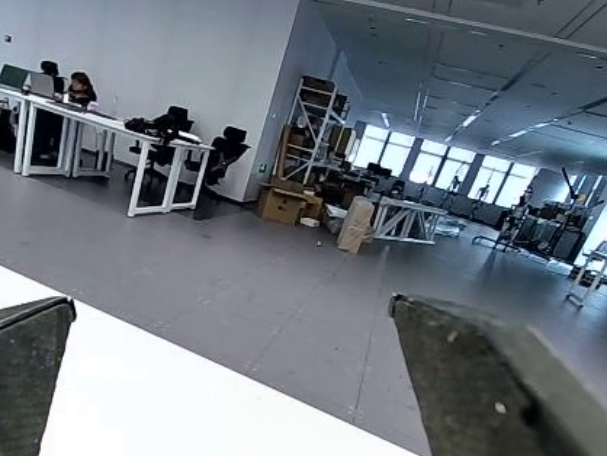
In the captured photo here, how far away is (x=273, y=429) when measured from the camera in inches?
15.48

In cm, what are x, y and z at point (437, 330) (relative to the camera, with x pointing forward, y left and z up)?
(8.3, -2.4, -1.9)

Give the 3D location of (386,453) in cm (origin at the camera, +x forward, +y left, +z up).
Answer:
(41.4, -7.9, -21.4)

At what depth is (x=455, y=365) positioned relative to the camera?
78 millimetres

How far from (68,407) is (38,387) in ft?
1.03

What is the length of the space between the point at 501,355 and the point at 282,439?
0.36 meters

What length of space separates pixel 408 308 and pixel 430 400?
1.8 centimetres

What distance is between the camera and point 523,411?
0.217 ft

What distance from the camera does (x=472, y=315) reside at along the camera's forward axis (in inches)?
3.07

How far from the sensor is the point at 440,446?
80 mm

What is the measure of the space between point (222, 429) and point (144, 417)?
0.07 m

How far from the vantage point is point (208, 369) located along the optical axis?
1.468 ft

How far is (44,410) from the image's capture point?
79mm

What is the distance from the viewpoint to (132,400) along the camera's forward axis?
0.36 metres

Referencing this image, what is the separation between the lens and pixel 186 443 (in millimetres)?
338

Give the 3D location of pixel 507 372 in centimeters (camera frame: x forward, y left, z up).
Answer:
(6.8, -3.0, -2.1)
